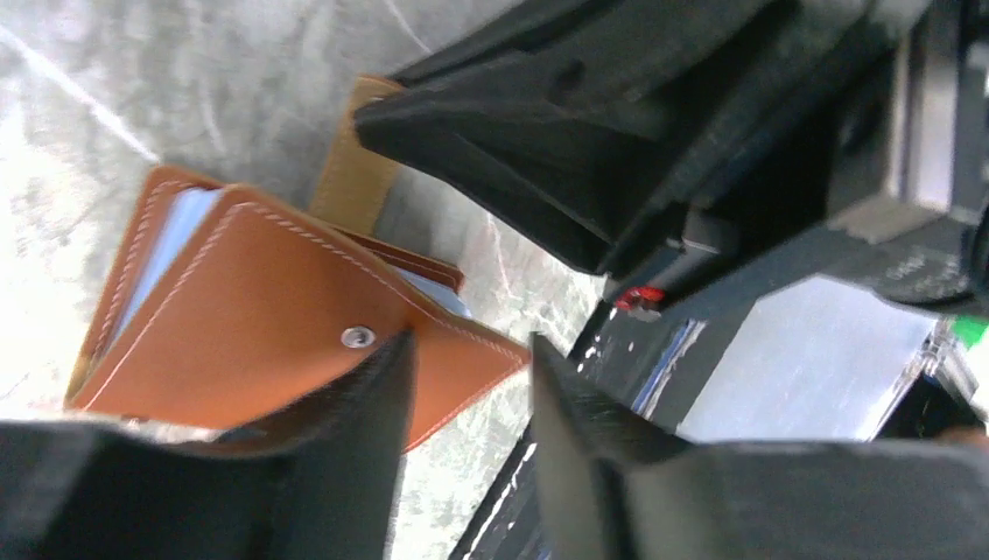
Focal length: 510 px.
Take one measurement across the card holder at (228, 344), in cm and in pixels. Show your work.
Physical span ≈ 11.5 cm
Edge pixels: (107, 284), (498, 381)
Span in pixels = sqrt((498 - 107)^2 + (381 - 284)^2) = 403 px
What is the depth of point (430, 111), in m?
0.117
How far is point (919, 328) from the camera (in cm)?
51.6
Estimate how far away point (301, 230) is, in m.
0.117
